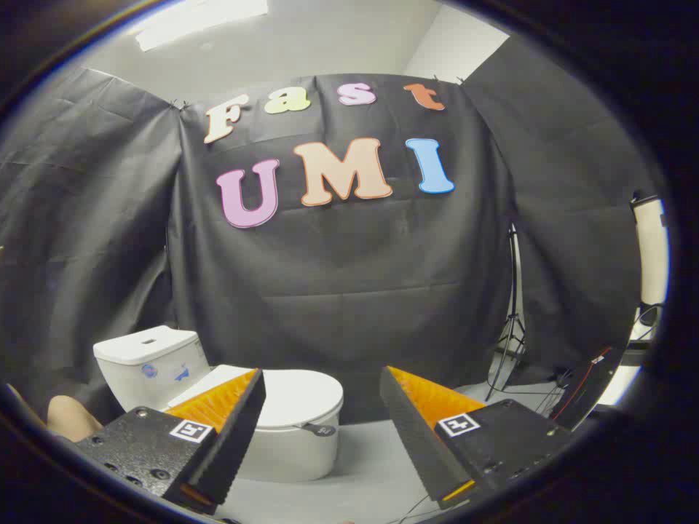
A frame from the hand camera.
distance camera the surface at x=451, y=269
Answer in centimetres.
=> Roughly 79.5 cm from the viewpoint.
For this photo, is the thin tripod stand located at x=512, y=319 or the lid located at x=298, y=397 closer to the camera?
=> The lid, it seems.
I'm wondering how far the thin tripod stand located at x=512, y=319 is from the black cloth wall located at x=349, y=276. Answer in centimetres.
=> Looks like 87.5 cm.
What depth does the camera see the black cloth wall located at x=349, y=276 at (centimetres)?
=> 80.8 cm.
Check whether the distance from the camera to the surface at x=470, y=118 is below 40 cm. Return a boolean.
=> false
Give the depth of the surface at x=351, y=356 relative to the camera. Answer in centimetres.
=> Somewhere near 78.8 cm.
